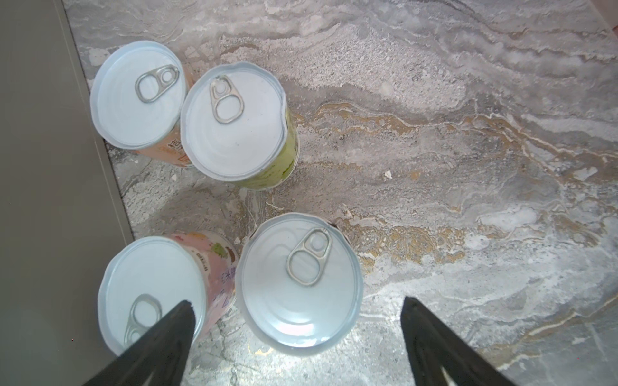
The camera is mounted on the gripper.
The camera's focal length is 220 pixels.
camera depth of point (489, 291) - 16.4 centimeters.
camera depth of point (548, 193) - 16.6 centimeters.
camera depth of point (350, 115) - 19.3 centimeters.
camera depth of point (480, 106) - 17.8 centimeters.
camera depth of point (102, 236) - 18.2 centimeters.
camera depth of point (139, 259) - 14.1 centimeters.
